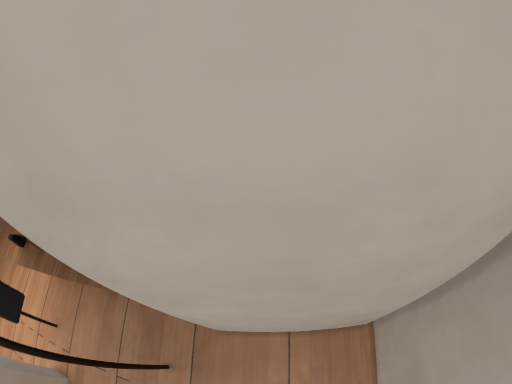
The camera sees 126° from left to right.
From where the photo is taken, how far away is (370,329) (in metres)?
1.20

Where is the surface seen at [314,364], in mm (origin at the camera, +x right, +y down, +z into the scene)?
(363, 1070, 1137)

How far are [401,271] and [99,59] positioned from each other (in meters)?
0.47

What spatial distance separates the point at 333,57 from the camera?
0.305 ft

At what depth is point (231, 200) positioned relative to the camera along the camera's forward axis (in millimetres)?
185

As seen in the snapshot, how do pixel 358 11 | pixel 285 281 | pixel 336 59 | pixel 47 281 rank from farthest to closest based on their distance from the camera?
pixel 47 281, pixel 285 281, pixel 336 59, pixel 358 11

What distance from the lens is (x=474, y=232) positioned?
237 mm

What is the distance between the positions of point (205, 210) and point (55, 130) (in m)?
0.14

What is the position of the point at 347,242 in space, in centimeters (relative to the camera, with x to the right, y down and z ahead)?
(10.2, 5.6, 24.2)

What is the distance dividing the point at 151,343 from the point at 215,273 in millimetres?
1594

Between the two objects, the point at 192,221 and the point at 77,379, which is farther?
the point at 77,379

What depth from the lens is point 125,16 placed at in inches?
2.93

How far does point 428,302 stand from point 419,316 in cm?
10.2

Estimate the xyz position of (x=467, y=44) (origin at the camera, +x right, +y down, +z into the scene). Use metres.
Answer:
(0.114, -0.079, 0.069)

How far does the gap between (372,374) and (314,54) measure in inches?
65.35

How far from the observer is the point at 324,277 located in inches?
13.46

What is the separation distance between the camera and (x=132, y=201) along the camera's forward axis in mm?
191

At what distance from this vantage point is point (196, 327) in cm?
140.8

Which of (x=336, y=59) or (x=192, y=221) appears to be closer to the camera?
(x=336, y=59)

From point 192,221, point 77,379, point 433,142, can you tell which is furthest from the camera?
point 77,379

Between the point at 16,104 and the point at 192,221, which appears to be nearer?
the point at 16,104

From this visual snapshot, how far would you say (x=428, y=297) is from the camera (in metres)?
0.63

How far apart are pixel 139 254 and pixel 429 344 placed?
0.97 m
